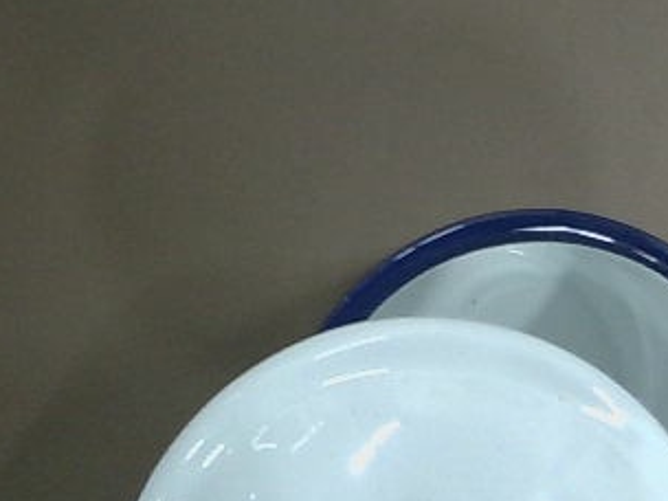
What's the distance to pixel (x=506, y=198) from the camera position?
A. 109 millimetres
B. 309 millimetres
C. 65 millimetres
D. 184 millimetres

B

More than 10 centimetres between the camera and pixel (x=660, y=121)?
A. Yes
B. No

A

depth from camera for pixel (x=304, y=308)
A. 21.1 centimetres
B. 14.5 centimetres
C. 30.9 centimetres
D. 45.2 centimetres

C

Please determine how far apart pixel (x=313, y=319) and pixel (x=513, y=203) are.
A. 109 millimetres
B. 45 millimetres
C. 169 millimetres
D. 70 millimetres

D

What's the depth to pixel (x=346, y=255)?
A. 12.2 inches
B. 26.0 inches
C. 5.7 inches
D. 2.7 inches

A

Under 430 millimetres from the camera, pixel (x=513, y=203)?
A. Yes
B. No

A

